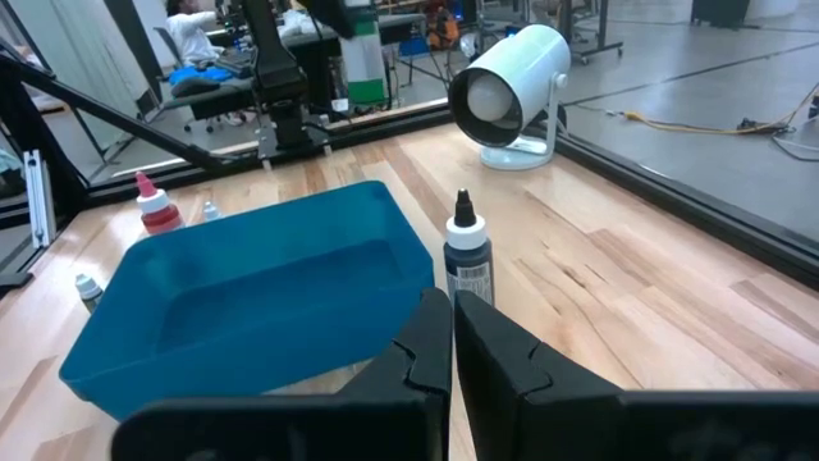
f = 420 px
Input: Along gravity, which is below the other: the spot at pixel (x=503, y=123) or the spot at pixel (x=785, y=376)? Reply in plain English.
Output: The spot at pixel (x=785, y=376) is lower.
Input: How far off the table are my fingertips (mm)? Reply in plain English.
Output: The drop is 175 mm.
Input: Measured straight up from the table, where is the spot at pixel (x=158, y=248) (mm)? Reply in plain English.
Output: Its height is 57 mm.
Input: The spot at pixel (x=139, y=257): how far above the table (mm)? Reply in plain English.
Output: It's 58 mm up.
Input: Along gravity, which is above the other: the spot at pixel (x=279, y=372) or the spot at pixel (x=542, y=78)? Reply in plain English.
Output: The spot at pixel (x=542, y=78) is higher.
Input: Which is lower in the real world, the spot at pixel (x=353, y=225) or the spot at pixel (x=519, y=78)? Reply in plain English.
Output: It's the spot at pixel (x=353, y=225).
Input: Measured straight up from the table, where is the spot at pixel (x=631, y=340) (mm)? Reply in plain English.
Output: It's 0 mm up.
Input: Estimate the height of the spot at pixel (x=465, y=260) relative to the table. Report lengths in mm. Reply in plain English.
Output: Its height is 75 mm.
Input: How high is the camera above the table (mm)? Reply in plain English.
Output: The camera is at 250 mm.
